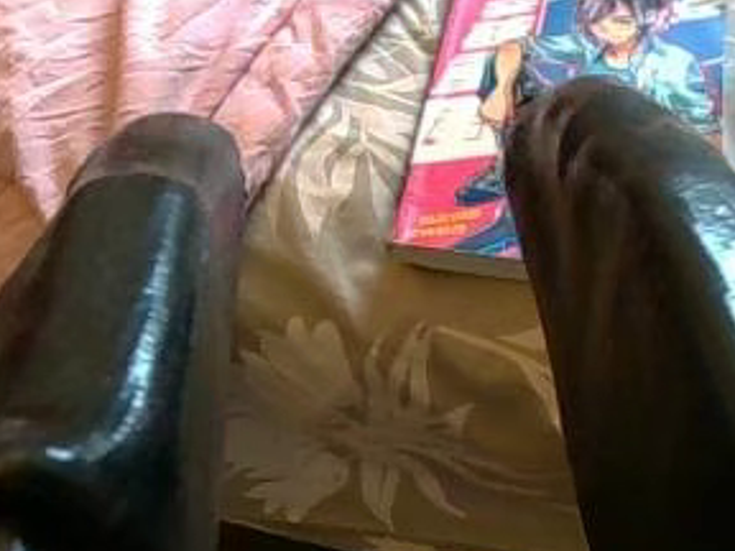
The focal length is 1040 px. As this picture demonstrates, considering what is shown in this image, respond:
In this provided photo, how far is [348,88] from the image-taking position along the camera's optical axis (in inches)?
21.64

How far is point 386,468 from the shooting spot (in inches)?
23.33

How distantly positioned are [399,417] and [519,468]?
0.069 meters

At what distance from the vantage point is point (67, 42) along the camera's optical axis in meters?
0.548

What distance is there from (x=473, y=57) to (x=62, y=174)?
226 mm

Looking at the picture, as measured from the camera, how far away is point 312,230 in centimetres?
50.7

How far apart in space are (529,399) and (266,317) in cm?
13.5

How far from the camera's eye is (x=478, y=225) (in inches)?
19.31

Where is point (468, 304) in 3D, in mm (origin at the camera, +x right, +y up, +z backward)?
(48, -14, -491)

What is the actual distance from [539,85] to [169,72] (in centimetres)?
19.4

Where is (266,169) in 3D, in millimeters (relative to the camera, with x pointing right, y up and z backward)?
(-50, 53, -511)

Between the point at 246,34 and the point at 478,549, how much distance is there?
332 millimetres

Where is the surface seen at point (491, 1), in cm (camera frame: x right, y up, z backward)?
(7.0, 15.6, -58.3)

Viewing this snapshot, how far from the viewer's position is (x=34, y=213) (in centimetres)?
51.1

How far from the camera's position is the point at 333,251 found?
50.3 centimetres

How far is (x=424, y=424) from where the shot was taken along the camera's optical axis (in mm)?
528

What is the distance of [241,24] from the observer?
552mm
